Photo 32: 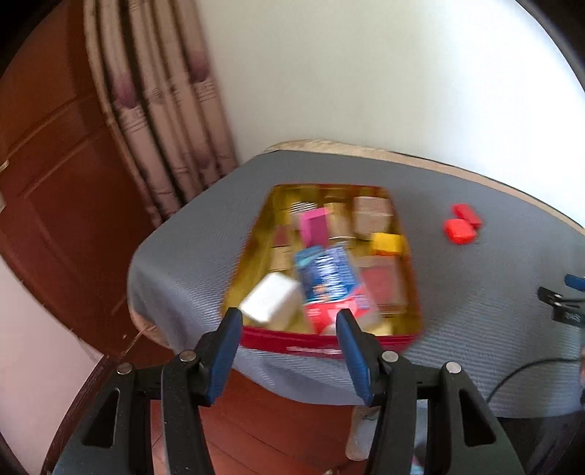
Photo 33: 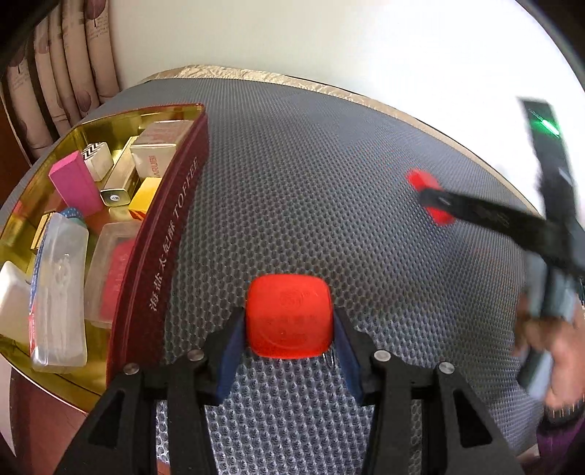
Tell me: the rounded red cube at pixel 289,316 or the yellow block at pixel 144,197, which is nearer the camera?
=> The nearer one is the rounded red cube.
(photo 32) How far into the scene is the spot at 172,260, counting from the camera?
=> 0.340 m, roughly.
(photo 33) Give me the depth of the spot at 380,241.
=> 0.169 m from the camera.
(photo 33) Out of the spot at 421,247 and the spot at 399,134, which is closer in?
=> The spot at 421,247, I think.
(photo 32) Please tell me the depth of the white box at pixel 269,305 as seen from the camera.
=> About 0.193 m.
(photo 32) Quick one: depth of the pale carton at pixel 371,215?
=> 0.282 m from the camera.
